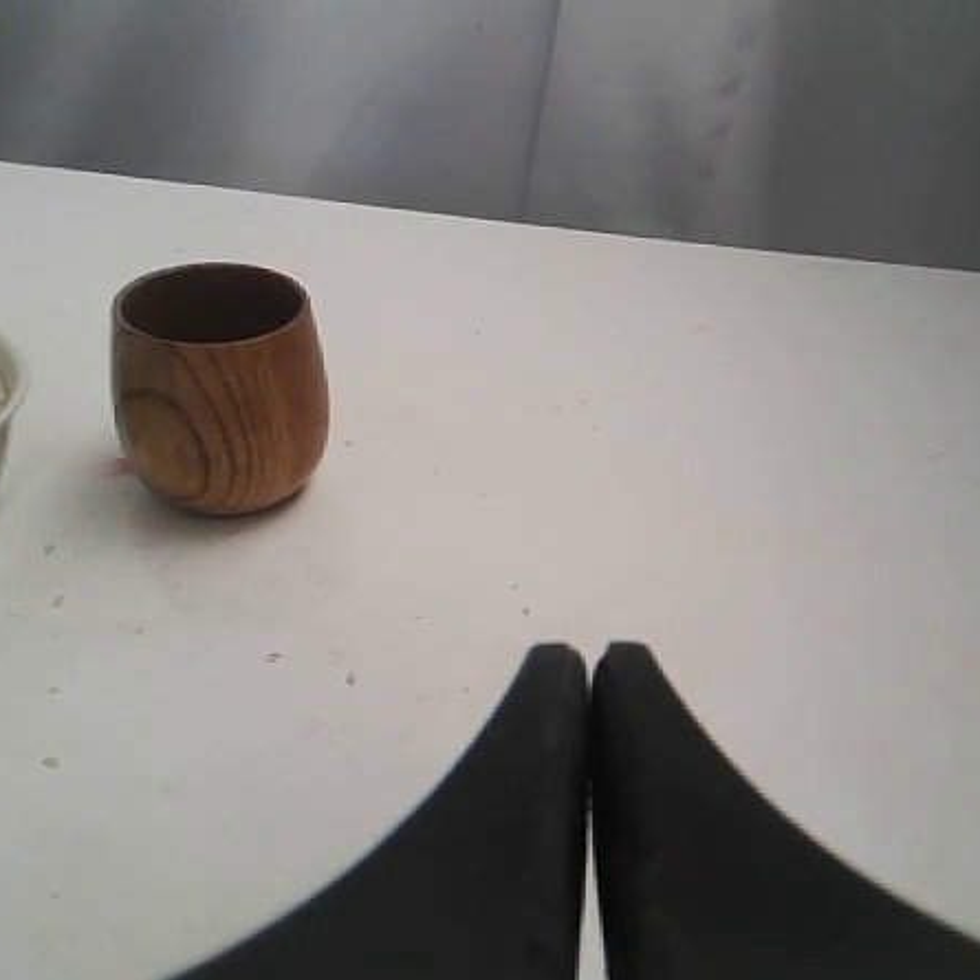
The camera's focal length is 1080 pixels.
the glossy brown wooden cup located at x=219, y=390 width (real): 8 cm.
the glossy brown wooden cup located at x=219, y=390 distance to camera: 38 cm.
